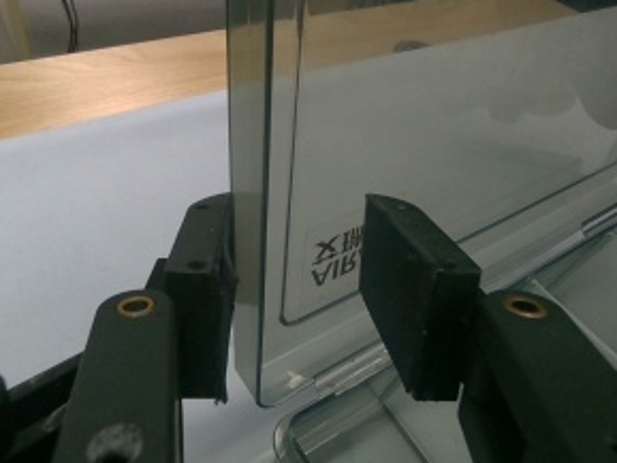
Please verify whether the lens is less than 0.12 metres from the surface at (250, 425).
A. Yes B. No
B.
Now find how far the surface at (438, 75) is from the surface at (99, 227).
A. 0.143 metres B. 0.557 metres C. 0.282 metres
A.
Could you check if the surface at (438, 75) is closer to the camera than 0.14 metres?
A. No B. Yes
B.
